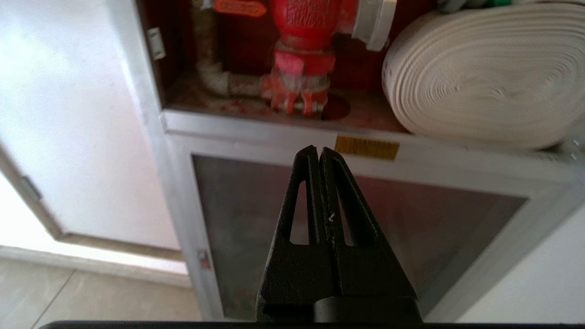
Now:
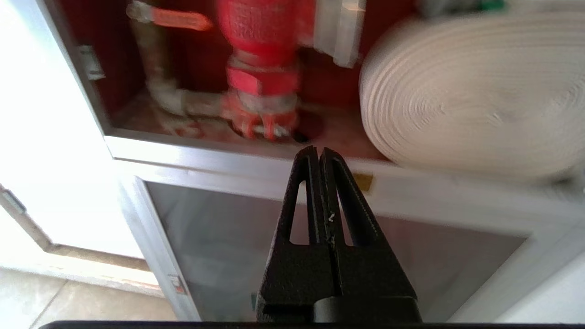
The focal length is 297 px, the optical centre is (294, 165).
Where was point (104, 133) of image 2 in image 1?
[161, 107]
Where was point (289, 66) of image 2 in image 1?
[328, 51]
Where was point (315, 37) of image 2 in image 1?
[356, 25]
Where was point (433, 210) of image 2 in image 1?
[447, 176]
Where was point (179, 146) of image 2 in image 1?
[229, 119]
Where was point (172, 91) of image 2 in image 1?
[218, 73]
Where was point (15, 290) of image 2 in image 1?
[24, 279]
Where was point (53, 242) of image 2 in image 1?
[64, 231]
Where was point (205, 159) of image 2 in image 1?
[251, 132]
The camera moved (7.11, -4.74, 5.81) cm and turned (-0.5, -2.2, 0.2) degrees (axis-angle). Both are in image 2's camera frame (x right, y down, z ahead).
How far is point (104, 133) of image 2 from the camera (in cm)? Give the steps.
Match in image 1: (161, 107)
Lens distortion: small
Corrected for the turn = (161, 107) rotated by (0.5, 2.2, -0.2) degrees = (174, 106)
Shift in x = 174 - 104 = 70 px
Pixels from centre = 174 - 294 = -120 px
Depth = (focal length * move right - pixels from centre * move ahead) / shift = (297 * 7.11 - (-120) * 5.81) / 70 = (2111.67 - (-697.2)) / 70 = 2808.87 / 70 = 40.1 cm
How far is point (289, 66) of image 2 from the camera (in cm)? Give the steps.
Match in image 1: (328, 51)
Lens distortion: small
Corrected for the turn = (328, 51) rotated by (0.5, 2.2, -0.2) degrees = (339, 47)
Shift in x = 339 - 289 = 50 px
Pixels from centre = 339 - 294 = 45 px
Depth = (focal length * move right - pixels from centre * move ahead) / shift = (297 * 7.11 - 45 * 5.81) / 50 = (2111.67 - 261.45) / 50 = 1850.22 / 50 = 37.0 cm
